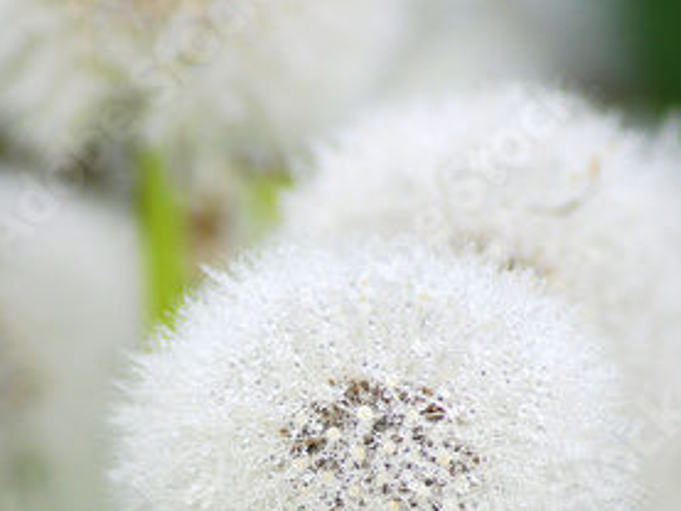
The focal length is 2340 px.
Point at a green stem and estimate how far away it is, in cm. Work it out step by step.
Pixel: (161, 237)
Edge pixels: (153, 151), (168, 315)
Apparent span = √((168 − 153)² + (315 − 151)²) = 165 px
Real span ≈ 1.8 cm
Depth = focal length × real span / apparent span = 2340 × 1.8 / 165 = 25.5 cm
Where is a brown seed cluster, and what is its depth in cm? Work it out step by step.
Pixel: (384, 450)
Edge pixels: (283, 436), (480, 465)
Apparent span = √((480 − 283)² + (465 − 436)²) = 199 px
Real span ≈ 1.6 cm
Depth = focal length × real span / apparent span = 2340 × 1.6 / 199 = 18.8 cm
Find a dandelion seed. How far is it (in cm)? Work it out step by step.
Pixel: (357, 431)
Edge pixels: (121, 426), (618, 401)
Apparent span = √((618 − 121)² + (426 − 401)²) = 498 px
Real span ≈ 4.2 cm
Depth = focal length × real span / apparent span = 2340 × 4.2 / 498 = 19.7 cm
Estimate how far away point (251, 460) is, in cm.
19.4
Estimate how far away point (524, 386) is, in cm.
19.5
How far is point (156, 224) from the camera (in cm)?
25.1
